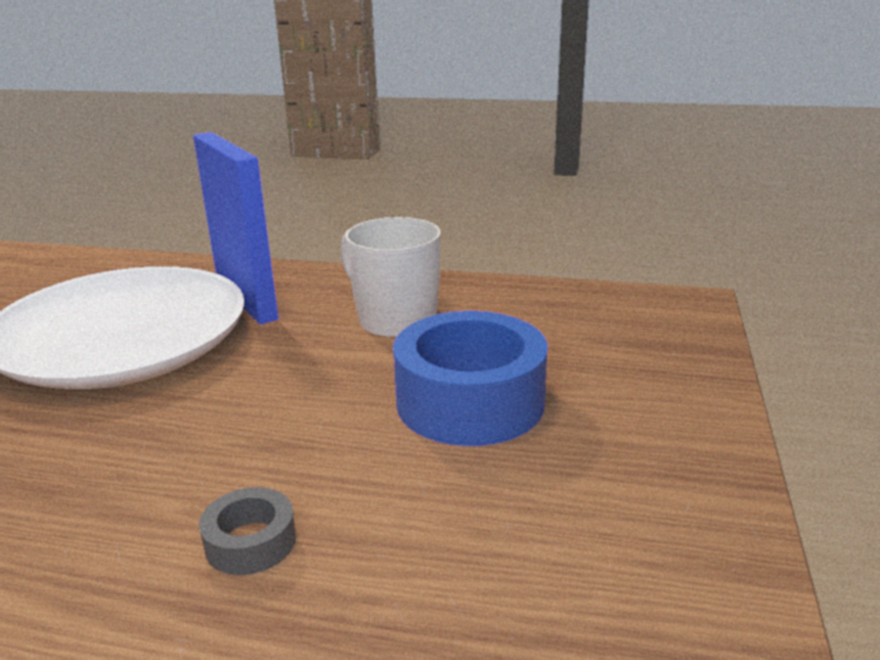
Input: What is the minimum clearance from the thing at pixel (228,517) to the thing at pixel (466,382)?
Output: 0.11 m
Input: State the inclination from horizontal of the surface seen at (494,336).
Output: 90 deg
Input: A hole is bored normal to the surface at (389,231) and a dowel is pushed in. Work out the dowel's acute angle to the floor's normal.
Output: 89 deg
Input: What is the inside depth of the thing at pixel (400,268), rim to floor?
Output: 0.08 m
